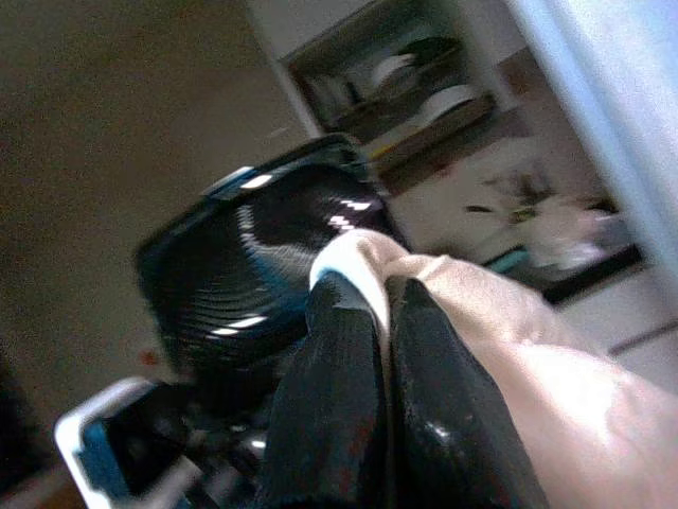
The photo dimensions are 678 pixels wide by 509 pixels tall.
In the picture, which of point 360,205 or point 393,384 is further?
point 360,205

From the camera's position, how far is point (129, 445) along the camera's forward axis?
0.588ft

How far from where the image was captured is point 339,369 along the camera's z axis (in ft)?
0.208

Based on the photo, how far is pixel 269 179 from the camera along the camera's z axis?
0.786 meters

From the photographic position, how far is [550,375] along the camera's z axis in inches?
3.70

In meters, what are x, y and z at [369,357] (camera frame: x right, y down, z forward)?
(0.005, 0.017, 0.066)

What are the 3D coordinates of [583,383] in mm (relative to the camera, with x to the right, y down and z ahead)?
(53, 29, 92)

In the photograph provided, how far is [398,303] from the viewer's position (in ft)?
0.260

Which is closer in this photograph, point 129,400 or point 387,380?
point 387,380

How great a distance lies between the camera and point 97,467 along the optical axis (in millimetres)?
176

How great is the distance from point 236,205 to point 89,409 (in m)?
0.635

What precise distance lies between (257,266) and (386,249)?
0.687 metres

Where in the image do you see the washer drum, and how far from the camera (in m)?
[264, 265], 0.771 m

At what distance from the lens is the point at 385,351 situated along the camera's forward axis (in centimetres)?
7.4

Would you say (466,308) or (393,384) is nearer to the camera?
(393,384)

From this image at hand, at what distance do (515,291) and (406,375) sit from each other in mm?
59

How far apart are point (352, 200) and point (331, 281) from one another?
0.668m

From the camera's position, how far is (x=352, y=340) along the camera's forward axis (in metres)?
0.069
